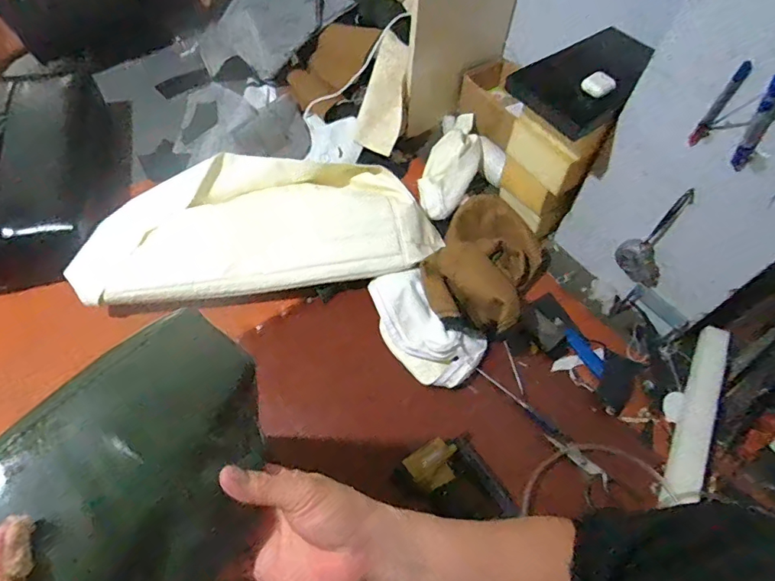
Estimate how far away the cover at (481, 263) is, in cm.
95.5
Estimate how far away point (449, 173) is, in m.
1.09
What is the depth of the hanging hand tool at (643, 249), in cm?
85.2
